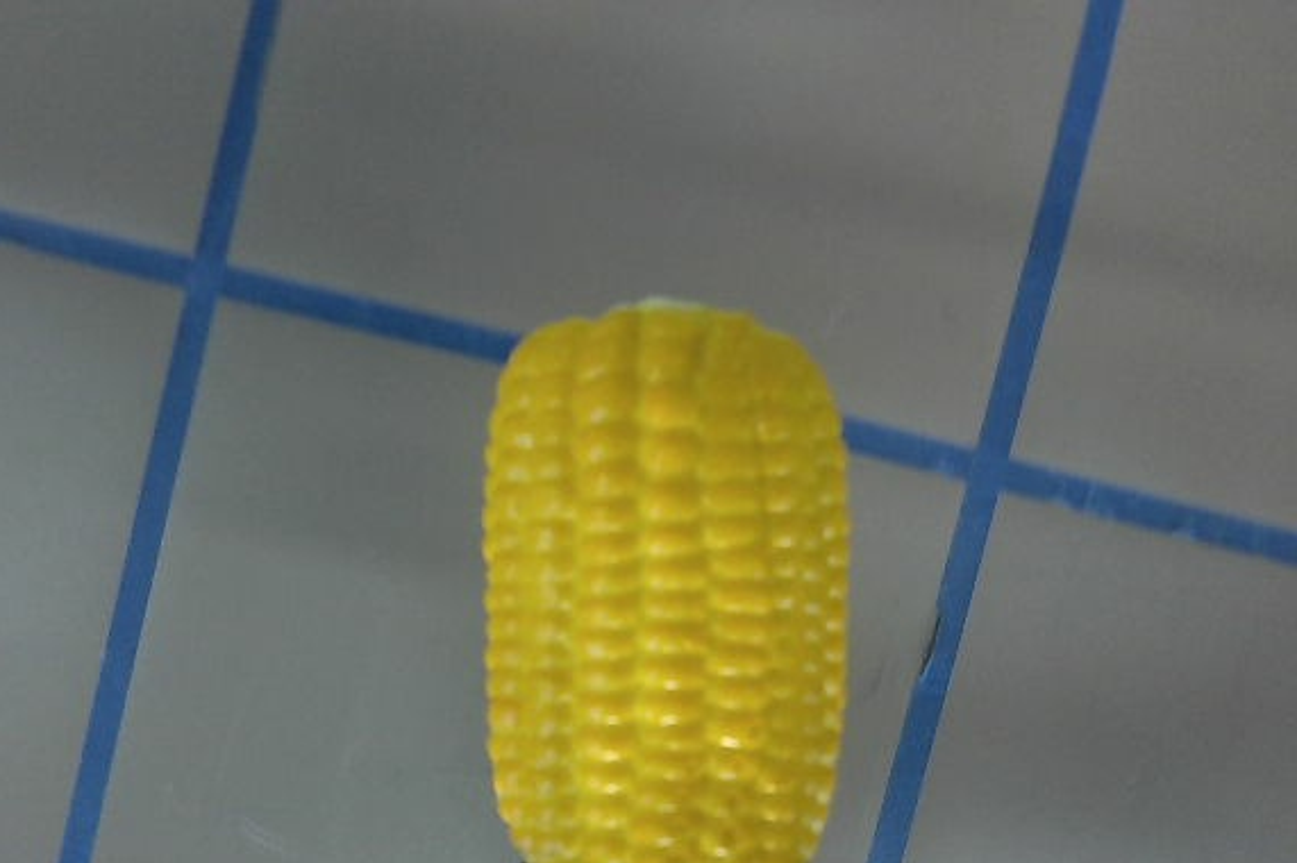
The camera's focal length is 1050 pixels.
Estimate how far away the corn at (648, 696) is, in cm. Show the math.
Real span ≈ 4.9 cm
Opposite edges: (489, 696), (843, 696)
Apparent span = 843 - 489 = 354 px
Distance from the camera = focal length * real span / apparent span = 1050 * 4.9 / 354 = 14.5 cm
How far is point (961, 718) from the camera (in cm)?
30.8
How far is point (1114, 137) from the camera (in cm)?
30.0
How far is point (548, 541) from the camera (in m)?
0.141
